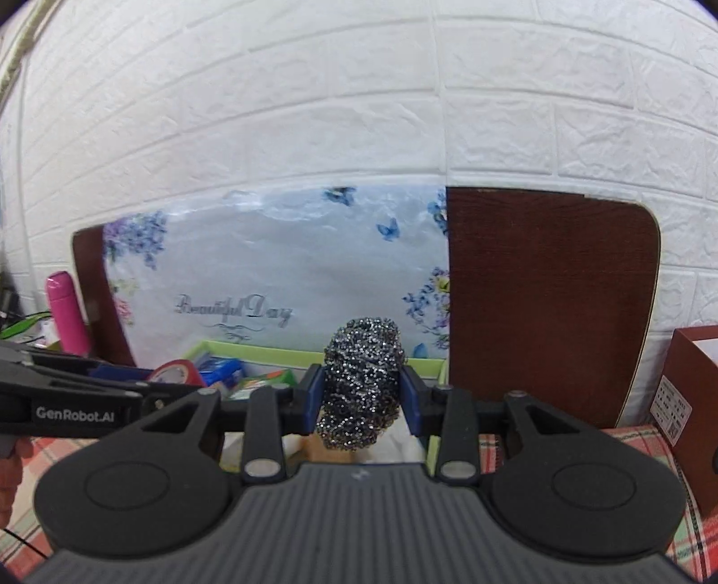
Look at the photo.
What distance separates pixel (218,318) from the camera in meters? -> 0.366m or so.
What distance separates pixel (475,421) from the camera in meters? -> 0.075m or so.
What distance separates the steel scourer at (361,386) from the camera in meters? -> 0.126m or so.
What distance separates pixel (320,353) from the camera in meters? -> 0.326m or so.
